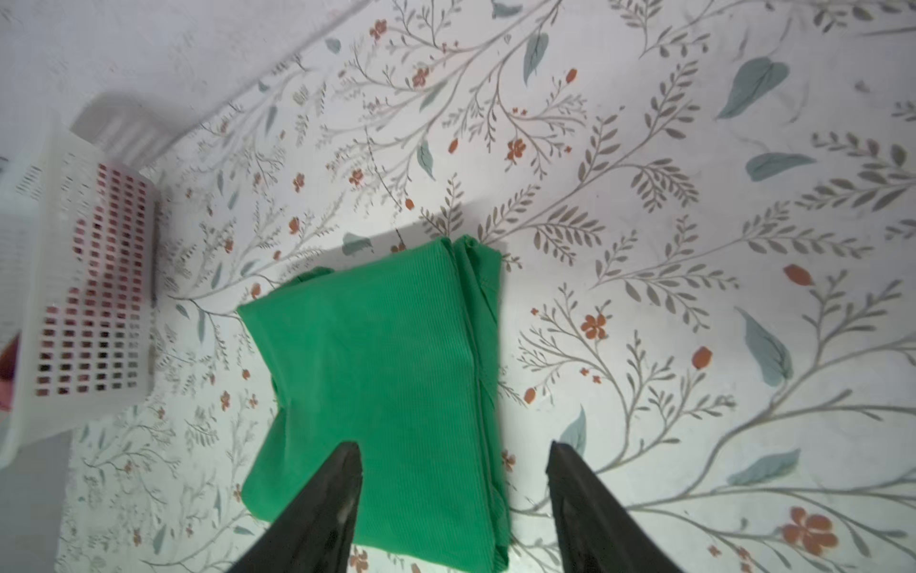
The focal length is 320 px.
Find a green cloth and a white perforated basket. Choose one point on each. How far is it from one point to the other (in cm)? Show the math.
Green cloth: at (377, 339), depth ≈ 19.5 cm
White perforated basket: at (78, 209), depth ≈ 35.2 cm
Offset across the image ≈ 38.3 cm
Depth offset = 35.2 − 19.5 = 15.7 cm
Distance = √(offset across the image² + depth offset²) = √(38.3² + 15.7²) = 41.4 cm
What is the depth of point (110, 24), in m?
0.33
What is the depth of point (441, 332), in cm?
18.4
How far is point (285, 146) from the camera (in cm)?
32.6
